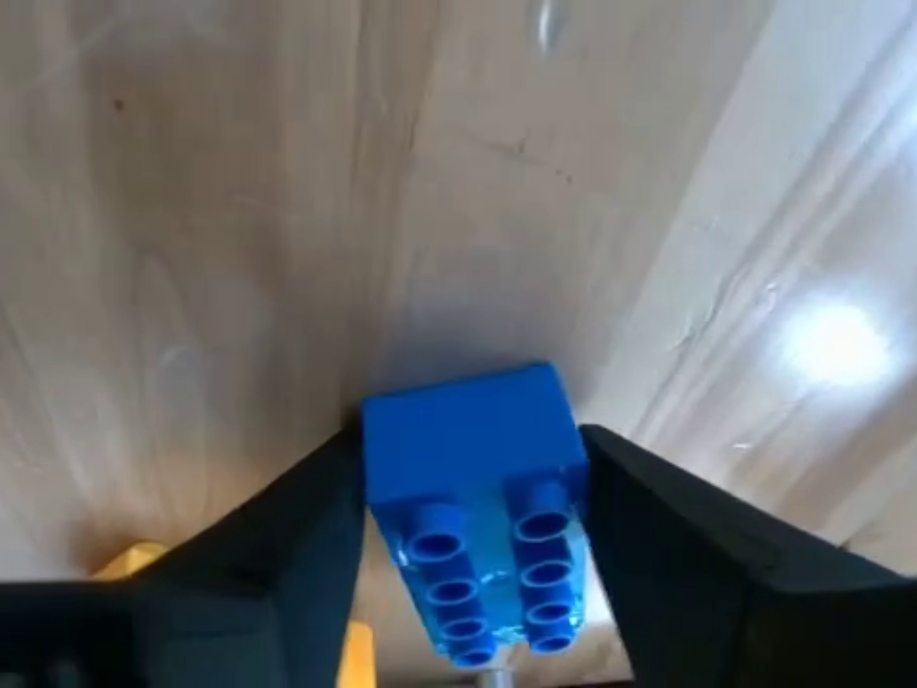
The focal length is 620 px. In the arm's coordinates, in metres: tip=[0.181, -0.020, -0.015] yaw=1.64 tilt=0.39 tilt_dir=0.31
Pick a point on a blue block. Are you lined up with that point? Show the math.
Blue block: pixel (476, 476)
Where the gripper would land: (477, 448)
Offset right in the image ≈ -0.004 m
Offset up in the image ≈ 0.016 m, ignoring height (the point only appears below the landing spot because of the viewpoint)
Image right, in the arm's axes = (cos(yaw), sin(yaw)) = (cos(1.64), sin(1.64)) = (-0.069, 0.998)
Image up, in the arm's axes = (-sin(yaw), cos(yaw)) = (-0.998, -0.069)
Move = offset right × image right + offset up × image up = -0.004 × (-0.069, 0.998) + 0.016 × (-0.998, -0.069) = (-0.016, -0.005) m
New position = tip + move = (0.181, -0.020) + (-0.016, -0.005) = (0.165, -0.025) m
Distance to move = √((-0.016)² + (-0.005)²) = 0.017 m
Lined up (within 0.02 m)? 0.017 < 0.02, so yes
